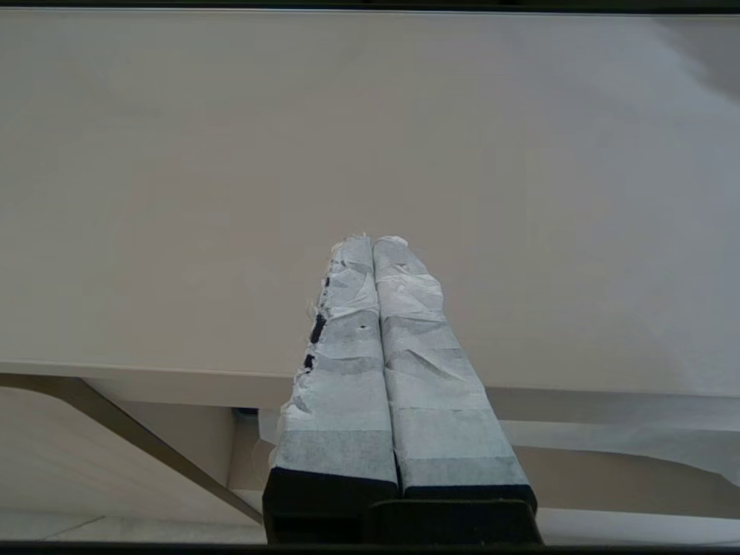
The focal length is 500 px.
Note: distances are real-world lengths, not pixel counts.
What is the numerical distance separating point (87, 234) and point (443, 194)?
0.195 meters

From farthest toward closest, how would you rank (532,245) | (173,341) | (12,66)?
(12,66), (532,245), (173,341)

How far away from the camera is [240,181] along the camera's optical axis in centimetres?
28.1

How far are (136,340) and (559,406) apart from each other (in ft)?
0.656

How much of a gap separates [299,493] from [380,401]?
22 mm

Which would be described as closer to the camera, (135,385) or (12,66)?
(135,385)

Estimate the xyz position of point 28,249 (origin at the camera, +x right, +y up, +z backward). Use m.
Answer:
(-0.179, 0.015, -0.248)

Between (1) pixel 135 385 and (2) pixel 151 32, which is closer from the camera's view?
(1) pixel 135 385

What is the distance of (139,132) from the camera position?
296 mm

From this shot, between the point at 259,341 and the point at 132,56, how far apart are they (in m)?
0.238

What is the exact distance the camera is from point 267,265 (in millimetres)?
252

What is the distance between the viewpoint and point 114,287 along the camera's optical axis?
0.240 meters

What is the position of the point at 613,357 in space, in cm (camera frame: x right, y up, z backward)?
(11.2, -3.7, -23.9)

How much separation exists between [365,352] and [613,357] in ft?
0.598

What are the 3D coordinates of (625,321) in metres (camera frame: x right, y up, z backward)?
(0.122, -0.021, -0.249)

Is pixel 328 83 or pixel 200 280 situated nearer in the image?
pixel 200 280

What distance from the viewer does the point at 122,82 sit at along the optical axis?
32.0 centimetres

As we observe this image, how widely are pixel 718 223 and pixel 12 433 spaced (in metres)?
0.411

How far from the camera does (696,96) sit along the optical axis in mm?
337

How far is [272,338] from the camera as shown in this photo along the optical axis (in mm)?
231

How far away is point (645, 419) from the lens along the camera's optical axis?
0.796 ft

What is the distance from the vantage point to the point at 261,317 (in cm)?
23.7

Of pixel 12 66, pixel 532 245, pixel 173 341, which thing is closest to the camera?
pixel 173 341
